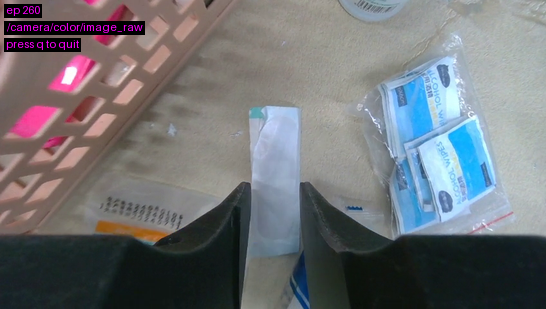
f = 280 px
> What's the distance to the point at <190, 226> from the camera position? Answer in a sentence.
In this image, the depth of the point at <190, 226> is roughly 9.0 centimetres.
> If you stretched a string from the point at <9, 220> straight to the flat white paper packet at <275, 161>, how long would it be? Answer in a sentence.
The segment joining the point at <9, 220> and the flat white paper packet at <275, 161> has a length of 12.5 centimetres.
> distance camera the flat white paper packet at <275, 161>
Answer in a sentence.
In this image, the depth of the flat white paper packet at <275, 161> is roughly 16.1 centimetres.
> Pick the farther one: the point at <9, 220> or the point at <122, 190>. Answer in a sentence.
Ranking the point at <9, 220> and the point at <122, 190> by depth, the farther comes out as the point at <122, 190>.
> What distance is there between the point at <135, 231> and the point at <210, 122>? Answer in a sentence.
A string stretched from the point at <135, 231> to the point at <210, 122> would measure 7.6 centimetres.
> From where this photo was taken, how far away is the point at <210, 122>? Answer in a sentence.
The point at <210, 122> appears at a camera distance of 16.1 centimetres.
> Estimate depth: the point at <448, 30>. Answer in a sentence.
The camera sees the point at <448, 30> at a depth of 17.2 centimetres.
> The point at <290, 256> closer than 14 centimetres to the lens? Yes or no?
No.
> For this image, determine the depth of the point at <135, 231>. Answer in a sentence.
The depth of the point at <135, 231> is 15.9 centimetres.
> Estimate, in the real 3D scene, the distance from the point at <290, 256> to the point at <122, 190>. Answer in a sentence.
Going straight from the point at <290, 256> to the point at <122, 190> covers 10.6 centimetres.
